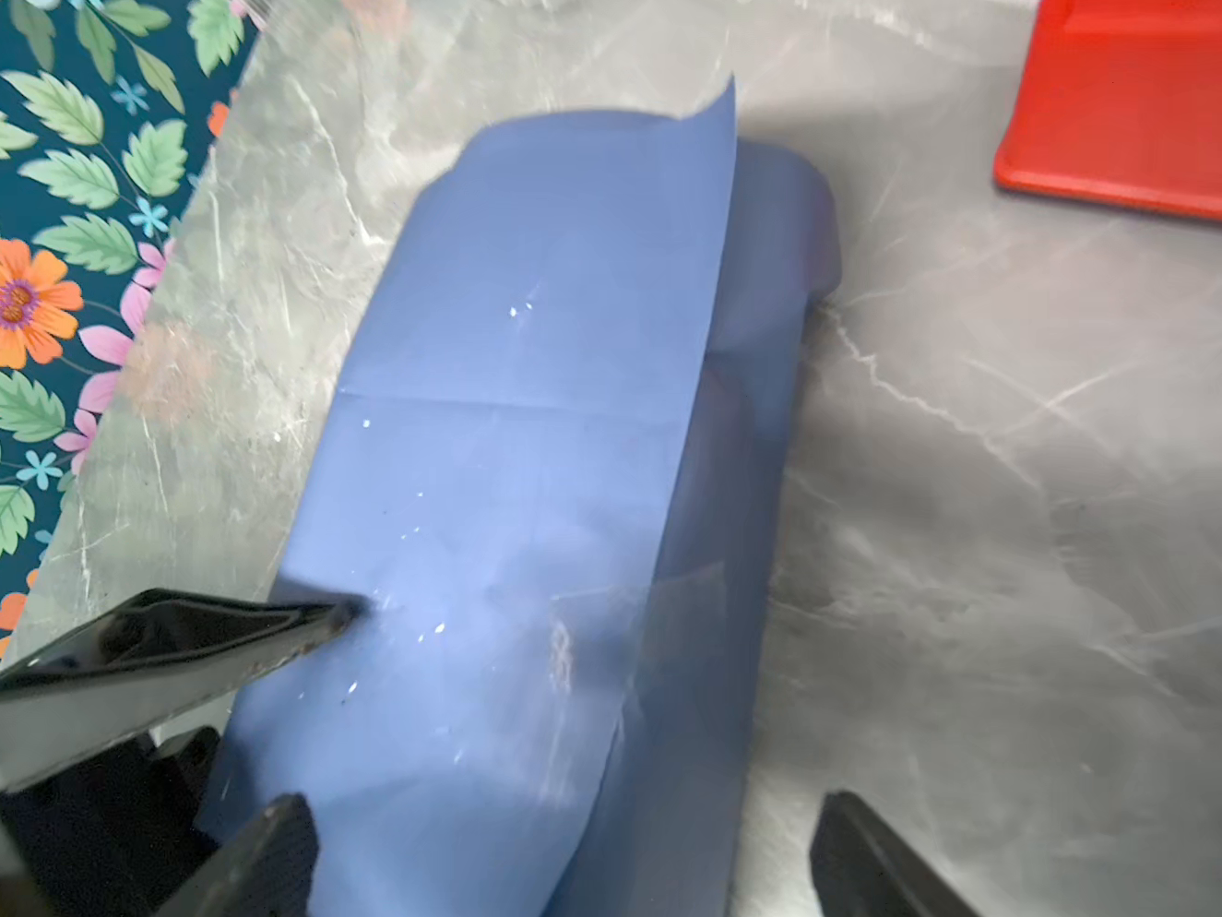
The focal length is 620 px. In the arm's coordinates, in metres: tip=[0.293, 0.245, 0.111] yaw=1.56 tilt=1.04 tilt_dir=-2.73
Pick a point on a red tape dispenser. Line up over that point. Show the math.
Red tape dispenser: pixel (1210, 48)
Where the gripper would land: (647, 813)
Gap right in the image ≈ 0.124 m
Gap up in the image ≈ 0.124 m
Image right, in the arm's axes = (cos(yaw), sin(yaw)) = (cos(1.56), sin(1.56)) = (0.011, 1.000)
Image up, in the arm's axes = (-sin(yaw), cos(yaw)) = (-1.000, 0.011)
Move = gap right × image right + gap up × image up = 0.124 × (0.011, 1.000) + 0.124 × (-1.000, 0.011) = (-0.123, 0.125) m
Goal = tip + move = (0.293, 0.245) + (-0.123, 0.125) = (0.170, 0.370) m
Length of the move = √((-0.123)² + 0.125²) = 0.175 m
Lined up already (within 0.02 m)? 0.175 ≥ 0.02, so no
